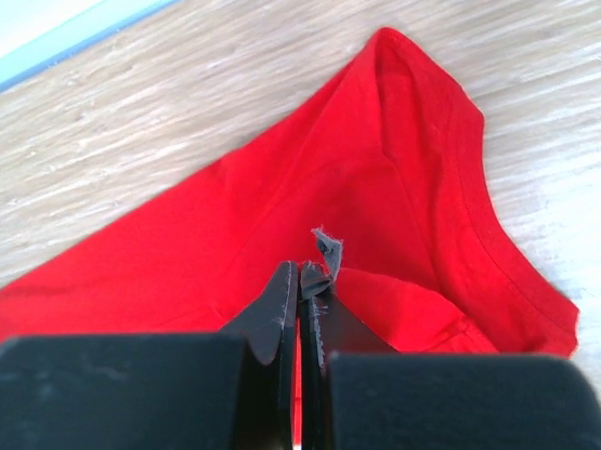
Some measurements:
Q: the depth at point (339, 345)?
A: approx. 79 mm
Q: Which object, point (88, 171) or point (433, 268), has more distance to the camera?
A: point (88, 171)
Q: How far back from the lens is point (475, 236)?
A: approx. 292 mm
